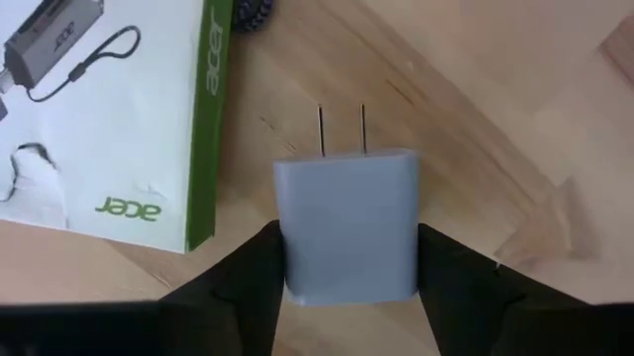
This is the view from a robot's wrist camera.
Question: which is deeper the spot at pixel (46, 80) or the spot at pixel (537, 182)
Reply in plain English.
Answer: The spot at pixel (537, 182) is more distant.

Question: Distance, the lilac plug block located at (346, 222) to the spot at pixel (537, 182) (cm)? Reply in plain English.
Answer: The distance is about 8.0 cm.

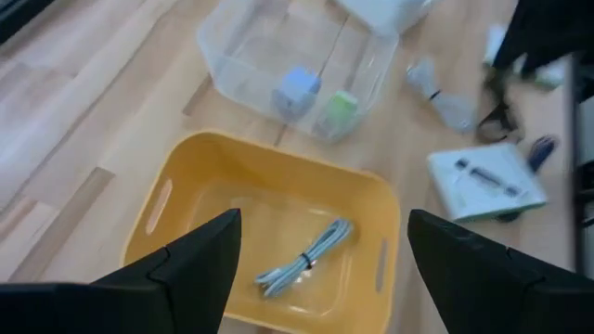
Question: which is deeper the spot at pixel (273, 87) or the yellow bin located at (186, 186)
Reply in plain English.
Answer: The spot at pixel (273, 87) is more distant.

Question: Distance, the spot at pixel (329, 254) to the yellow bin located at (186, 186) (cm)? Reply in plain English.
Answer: The distance is about 16.1 cm.

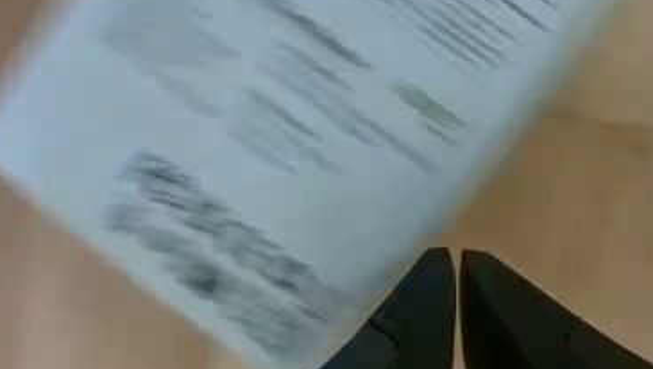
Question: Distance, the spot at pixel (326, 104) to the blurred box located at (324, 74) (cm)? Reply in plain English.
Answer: The distance is about 0.6 cm.

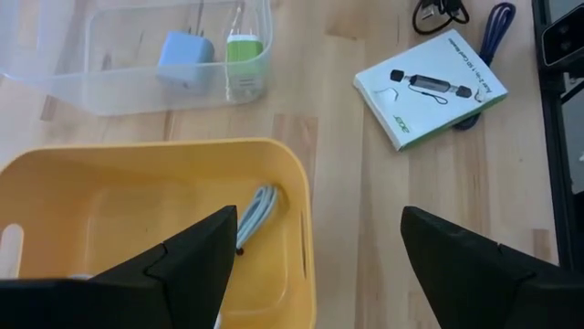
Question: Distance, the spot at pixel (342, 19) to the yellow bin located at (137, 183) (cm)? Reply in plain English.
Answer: The distance is about 26.5 cm.

